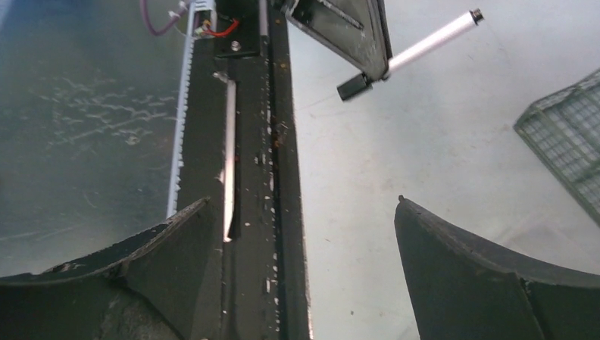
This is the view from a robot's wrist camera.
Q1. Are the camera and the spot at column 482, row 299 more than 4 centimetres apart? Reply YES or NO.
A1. YES.

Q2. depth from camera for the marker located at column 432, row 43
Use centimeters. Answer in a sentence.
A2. The camera is separated from the marker located at column 432, row 43 by 20.3 centimetres.

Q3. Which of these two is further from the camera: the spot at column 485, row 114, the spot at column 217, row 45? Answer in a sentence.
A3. Between the spot at column 485, row 114 and the spot at column 217, row 45, the more distant from the lens is the spot at column 217, row 45.

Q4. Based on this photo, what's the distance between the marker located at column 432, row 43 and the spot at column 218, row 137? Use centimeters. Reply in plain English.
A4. Straight-line distance, the marker located at column 432, row 43 to the spot at column 218, row 137: 30.2 centimetres.

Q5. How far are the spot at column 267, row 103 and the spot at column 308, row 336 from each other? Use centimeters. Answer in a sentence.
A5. A straight line from the spot at column 267, row 103 to the spot at column 308, row 336 would be 29.5 centimetres long.

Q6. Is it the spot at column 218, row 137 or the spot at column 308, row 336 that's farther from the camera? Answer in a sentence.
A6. From the camera's viewpoint, the farther of the spot at column 218, row 137 and the spot at column 308, row 336 is the spot at column 218, row 137.

